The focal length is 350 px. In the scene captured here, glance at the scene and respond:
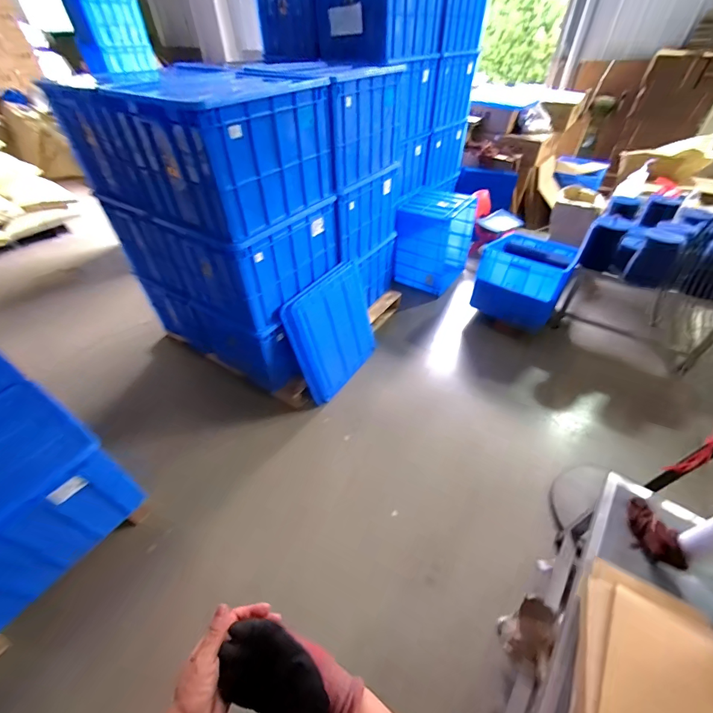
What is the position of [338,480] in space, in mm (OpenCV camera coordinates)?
(-101, 669, 1849)

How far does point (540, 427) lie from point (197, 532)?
5.775 ft

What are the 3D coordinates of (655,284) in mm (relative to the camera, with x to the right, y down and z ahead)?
(1638, -392, 1879)

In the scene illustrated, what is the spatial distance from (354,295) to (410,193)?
3.971ft

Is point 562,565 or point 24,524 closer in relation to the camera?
point 24,524

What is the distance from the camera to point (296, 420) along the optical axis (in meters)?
1.80

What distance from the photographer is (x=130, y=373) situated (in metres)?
2.07

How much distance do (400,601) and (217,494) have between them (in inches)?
42.41

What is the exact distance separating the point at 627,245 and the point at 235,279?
2049mm

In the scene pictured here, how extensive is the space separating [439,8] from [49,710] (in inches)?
141.36

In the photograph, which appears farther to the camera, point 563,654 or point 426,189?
point 426,189

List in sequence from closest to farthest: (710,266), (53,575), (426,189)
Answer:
(53,575) → (710,266) → (426,189)

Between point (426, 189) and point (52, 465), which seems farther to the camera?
point (426, 189)

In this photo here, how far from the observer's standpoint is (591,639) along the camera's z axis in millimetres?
725

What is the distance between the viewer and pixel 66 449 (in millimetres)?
1088

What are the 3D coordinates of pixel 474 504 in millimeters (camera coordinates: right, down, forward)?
(607, 771, 1764)

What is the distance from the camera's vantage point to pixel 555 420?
1830 millimetres

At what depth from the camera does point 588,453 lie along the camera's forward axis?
161.7 cm

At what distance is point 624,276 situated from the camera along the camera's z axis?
1.94 meters

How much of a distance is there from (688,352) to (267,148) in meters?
2.47

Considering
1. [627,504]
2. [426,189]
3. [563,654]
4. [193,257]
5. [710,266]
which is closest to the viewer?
[563,654]

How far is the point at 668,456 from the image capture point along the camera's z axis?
1.45 m

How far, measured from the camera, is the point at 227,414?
5.643ft
